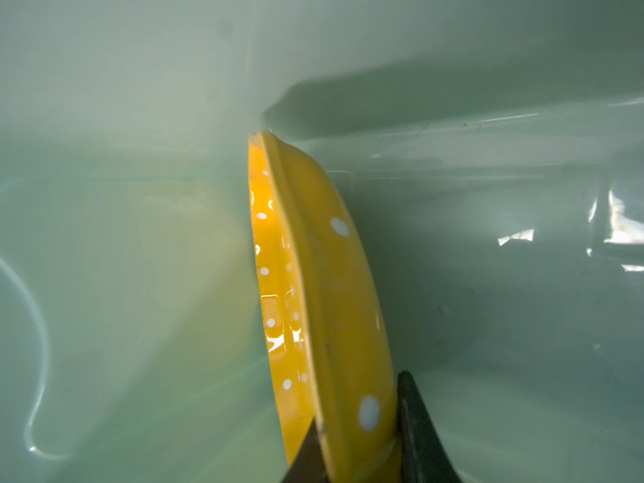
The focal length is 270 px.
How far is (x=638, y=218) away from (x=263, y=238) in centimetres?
17.3

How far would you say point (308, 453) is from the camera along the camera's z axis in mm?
65

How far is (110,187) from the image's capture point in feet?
0.508

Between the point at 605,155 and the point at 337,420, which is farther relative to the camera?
the point at 605,155

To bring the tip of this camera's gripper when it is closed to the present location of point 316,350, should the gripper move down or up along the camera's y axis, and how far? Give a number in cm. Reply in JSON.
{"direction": "up", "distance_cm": 2.5}

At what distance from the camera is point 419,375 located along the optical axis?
0.167 m

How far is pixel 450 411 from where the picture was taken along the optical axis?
158mm

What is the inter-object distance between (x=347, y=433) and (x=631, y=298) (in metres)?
0.126

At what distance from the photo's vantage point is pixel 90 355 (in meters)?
0.166

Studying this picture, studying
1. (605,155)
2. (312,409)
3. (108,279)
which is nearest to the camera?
(312,409)

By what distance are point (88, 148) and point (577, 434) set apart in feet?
0.848

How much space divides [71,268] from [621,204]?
9.97 inches

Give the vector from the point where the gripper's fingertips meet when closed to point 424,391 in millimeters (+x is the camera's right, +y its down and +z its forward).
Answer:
(52, 41, 72)

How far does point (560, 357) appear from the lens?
0.115 m

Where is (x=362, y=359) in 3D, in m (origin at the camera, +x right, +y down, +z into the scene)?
(0.011, 0.028, 0.068)

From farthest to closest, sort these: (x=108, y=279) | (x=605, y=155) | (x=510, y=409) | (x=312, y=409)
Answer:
(x=108, y=279) > (x=510, y=409) > (x=605, y=155) > (x=312, y=409)

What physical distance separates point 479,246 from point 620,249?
2.09 inches

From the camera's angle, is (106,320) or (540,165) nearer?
(540,165)

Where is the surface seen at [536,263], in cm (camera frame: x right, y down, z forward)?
(10.0, 1.0, 11.4)

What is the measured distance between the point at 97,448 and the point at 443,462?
199 millimetres

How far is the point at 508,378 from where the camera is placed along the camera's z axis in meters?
0.133

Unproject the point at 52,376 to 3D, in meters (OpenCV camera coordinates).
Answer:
(-0.134, 0.064, 0.158)

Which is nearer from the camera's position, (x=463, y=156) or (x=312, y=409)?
(x=312, y=409)

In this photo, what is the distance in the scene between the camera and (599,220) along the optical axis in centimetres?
9.7

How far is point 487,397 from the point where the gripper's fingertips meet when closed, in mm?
97

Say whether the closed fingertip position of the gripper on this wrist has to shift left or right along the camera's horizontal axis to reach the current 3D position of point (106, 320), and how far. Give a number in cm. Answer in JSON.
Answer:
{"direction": "left", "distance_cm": 13.2}

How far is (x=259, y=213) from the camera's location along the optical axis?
0.153 m
